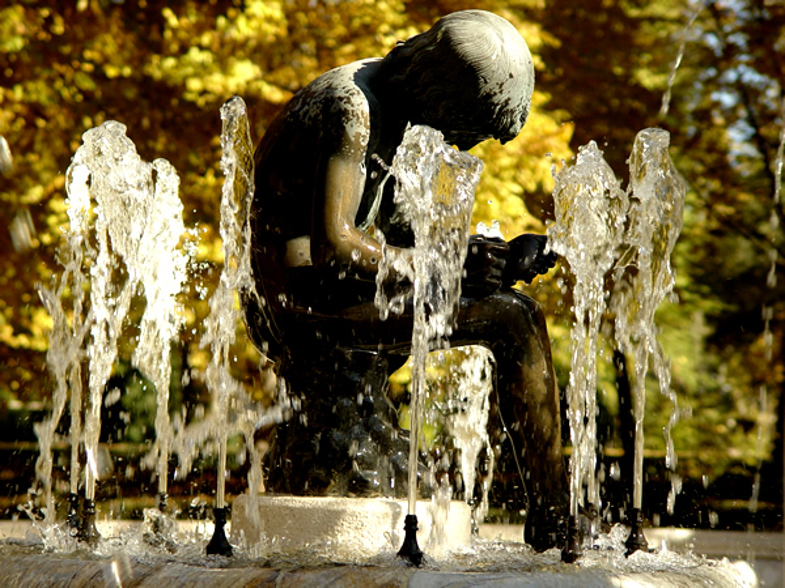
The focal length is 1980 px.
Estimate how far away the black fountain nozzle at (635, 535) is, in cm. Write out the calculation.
Endpoints: (633, 507), (633, 553)
True size ≈ 13.0 cm
Apparent size = 553 - 507 = 46 px
Depth = focal length × true size / apparent size = 1980 × 13.0 / 46 = 559.6 cm
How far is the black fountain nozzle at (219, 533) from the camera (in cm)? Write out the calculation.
Endpoints: (220, 507), (220, 555)
True size ≈ 12.5 cm
Apparent size = 555 - 507 = 48 px
Depth = focal length × true size / apparent size = 1980 × 12.5 / 48 = 515.6 cm
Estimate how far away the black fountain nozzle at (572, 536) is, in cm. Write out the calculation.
Endpoints: (571, 515), (571, 563)
True size ≈ 12.5 cm
Apparent size = 563 - 515 = 48 px
Depth = focal length × true size / apparent size = 1980 × 12.5 / 48 = 515.6 cm
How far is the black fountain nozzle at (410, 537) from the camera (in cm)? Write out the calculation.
Endpoints: (416, 515), (405, 560)
True size ≈ 11.2 cm
Apparent size = √((416 - 405)² + (560 - 515)²) = 46 px
Depth = focal length × true size / apparent size = 1980 × 11.2 / 46 = 482.1 cm
